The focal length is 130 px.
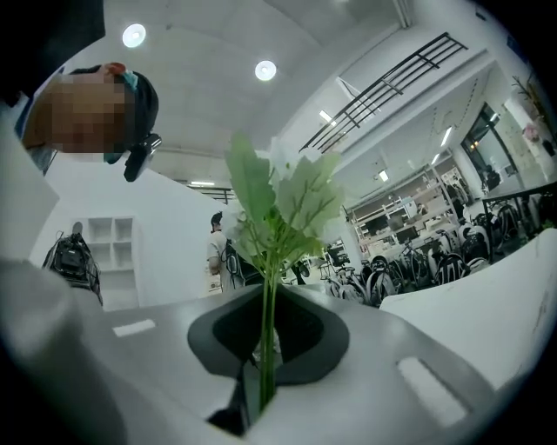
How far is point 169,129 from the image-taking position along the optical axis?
3.46 m

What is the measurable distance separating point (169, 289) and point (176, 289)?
8.9 centimetres

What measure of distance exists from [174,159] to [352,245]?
7.08 meters

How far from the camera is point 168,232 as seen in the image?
155.0cm

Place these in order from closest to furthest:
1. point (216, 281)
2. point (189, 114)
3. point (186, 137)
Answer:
point (216, 281), point (189, 114), point (186, 137)

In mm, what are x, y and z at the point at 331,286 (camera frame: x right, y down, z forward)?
(875, 1024, 1841)

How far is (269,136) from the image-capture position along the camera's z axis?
169.25 inches

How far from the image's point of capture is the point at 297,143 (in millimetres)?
5530

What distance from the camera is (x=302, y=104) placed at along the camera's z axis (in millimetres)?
3157

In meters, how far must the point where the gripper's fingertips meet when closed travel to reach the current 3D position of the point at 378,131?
3.16

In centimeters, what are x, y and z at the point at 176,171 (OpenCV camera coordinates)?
(-466.3, -233.2, 516.6)

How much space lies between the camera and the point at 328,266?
4.67 m

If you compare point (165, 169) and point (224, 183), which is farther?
point (224, 183)

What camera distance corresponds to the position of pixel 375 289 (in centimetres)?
123.8

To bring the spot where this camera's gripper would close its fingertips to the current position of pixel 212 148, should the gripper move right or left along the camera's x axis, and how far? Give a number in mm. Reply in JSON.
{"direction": "left", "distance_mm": 2639}

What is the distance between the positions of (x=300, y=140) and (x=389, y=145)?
407.2 cm

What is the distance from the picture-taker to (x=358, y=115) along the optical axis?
7.379 feet

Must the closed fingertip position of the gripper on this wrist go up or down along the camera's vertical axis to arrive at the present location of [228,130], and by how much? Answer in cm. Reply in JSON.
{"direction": "up", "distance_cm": 353.7}

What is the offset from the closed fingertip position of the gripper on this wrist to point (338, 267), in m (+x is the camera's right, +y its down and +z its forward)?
(2.304, 1.617, 4.213)

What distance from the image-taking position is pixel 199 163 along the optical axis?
17.643 feet

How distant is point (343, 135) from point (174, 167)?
665.7 cm

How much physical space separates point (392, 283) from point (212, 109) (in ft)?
20.28

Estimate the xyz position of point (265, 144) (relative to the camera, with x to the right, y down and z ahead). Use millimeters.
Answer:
(-344, -2884, 4569)

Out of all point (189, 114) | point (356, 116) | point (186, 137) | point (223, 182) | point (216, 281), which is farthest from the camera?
point (223, 182)

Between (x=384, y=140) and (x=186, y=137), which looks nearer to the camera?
(x=384, y=140)

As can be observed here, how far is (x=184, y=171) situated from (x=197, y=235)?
5.45 meters

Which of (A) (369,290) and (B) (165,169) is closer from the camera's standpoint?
(A) (369,290)
